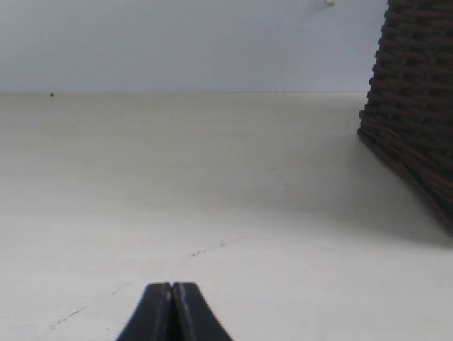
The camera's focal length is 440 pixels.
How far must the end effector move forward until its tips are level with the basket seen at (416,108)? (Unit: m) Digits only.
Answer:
0.328
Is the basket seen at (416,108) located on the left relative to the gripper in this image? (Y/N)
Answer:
N
